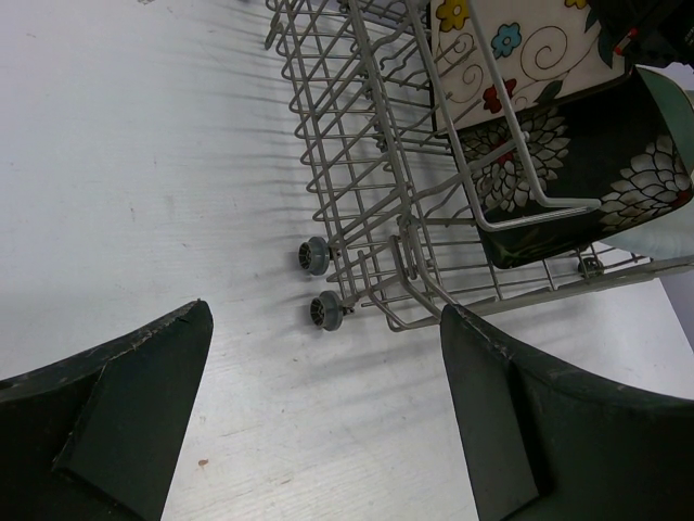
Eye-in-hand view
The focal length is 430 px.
The gripper must shift which way to line up with the floral plate near <605, 145>, left or right?
Answer:
right
How deep is the floral plate near <605, 145> relative to the fingertips, in the gripper's pointing direction, in centimetres? Digits only.
Answer:
28.2
